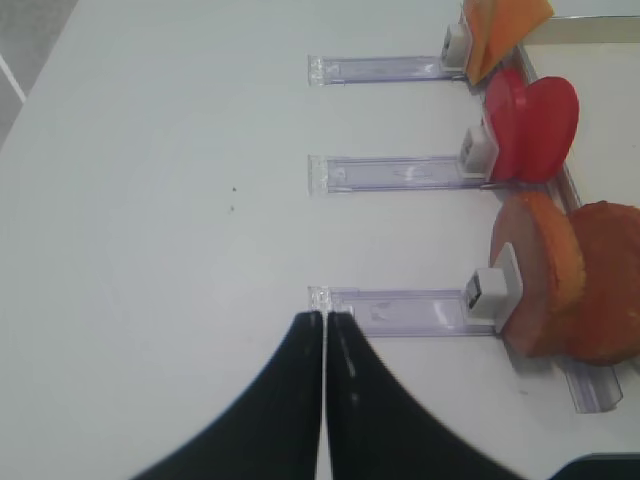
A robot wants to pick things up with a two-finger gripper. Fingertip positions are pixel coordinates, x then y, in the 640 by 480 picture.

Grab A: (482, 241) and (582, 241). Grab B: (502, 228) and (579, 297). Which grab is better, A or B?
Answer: A

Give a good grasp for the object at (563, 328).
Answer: [[488, 258], [589, 263]]

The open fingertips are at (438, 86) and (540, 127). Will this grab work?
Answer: No

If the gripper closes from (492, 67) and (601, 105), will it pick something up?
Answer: No

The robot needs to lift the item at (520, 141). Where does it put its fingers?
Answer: [[478, 102], [586, 140]]

